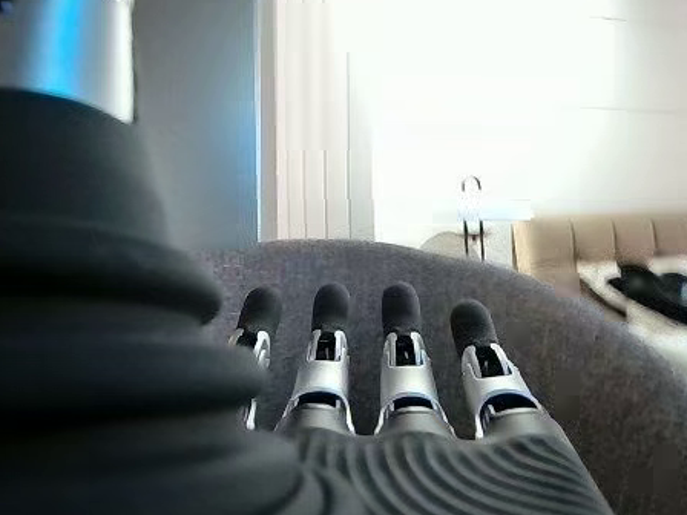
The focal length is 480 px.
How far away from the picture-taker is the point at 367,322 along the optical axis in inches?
30.39

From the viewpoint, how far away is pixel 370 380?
0.757m

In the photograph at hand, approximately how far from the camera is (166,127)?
2.813ft

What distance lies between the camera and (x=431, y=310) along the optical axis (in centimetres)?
76.8
